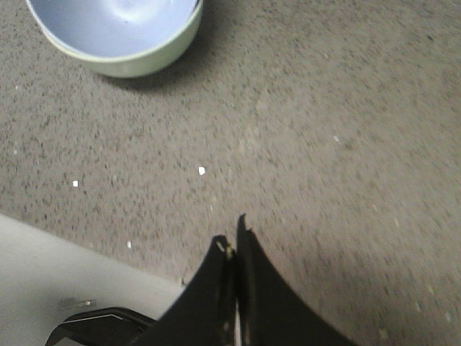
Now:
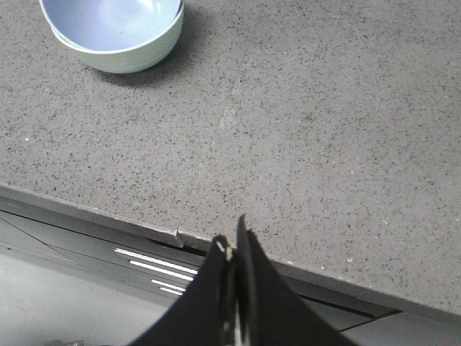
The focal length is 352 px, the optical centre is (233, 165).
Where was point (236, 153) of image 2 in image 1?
[257, 187]
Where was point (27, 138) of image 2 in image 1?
[15, 151]
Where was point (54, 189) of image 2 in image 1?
[44, 217]
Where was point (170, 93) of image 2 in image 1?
[182, 102]
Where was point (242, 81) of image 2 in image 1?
[270, 91]
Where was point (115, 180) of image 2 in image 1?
[114, 211]
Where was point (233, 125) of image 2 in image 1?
[255, 149]
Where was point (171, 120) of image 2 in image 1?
[181, 138]
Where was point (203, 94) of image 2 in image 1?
[222, 106]
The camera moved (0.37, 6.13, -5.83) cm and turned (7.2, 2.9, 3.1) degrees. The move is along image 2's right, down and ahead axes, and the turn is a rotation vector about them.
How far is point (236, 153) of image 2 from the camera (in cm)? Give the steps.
In image 1: (257, 187)
Lens distortion: small
Without the rotation = (257, 187) rotated by (-7.2, -2.9, -3.1) degrees = (242, 231)
Parallax in y = 231 − 153 = 78 px
Pixels from centre = 231 − 165 = 66 px
Depth = (focal length × move down − pixels from centre × move ahead) ÷ parallax = (352 × 6.13 − 66 × (-5.83)) ÷ 78 = (2157.76 − (-384.78)) ÷ 78 = 2542.54 ÷ 78 = 32.6 cm
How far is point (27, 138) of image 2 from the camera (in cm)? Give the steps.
In image 1: (15, 151)
Lens distortion: small
Without the rotation = (15, 151) rotated by (-7.2, -2.9, -3.1) degrees = (-11, 208)
Parallax in y = 208 − 138 = 70 px
Pixels from centre = 208 − 165 = 43 px
Depth = (focal length × move down − pixels from centre × move ahead) ÷ parallax = (352 × 6.13 − 43 × (-5.83)) ÷ 70 = (2157.76 − (-250.69)) ÷ 70 = 2408.45 ÷ 70 = 34.4 cm
